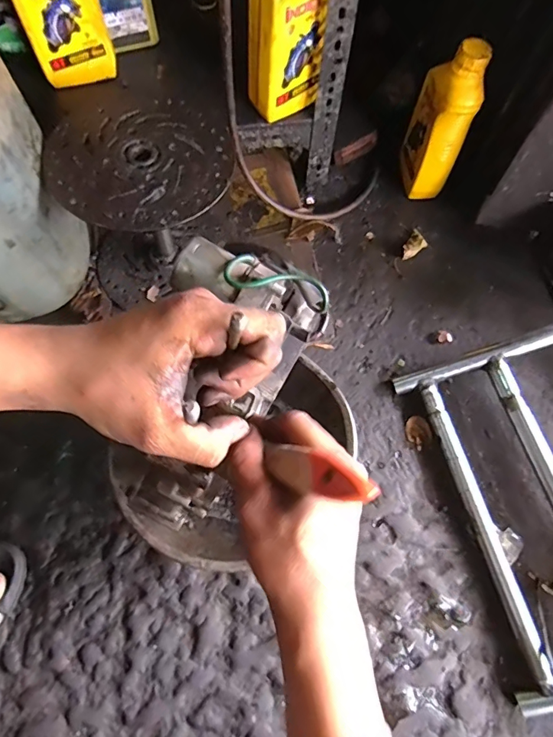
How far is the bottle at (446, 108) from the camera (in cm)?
67.3
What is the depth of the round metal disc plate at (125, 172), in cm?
52.0
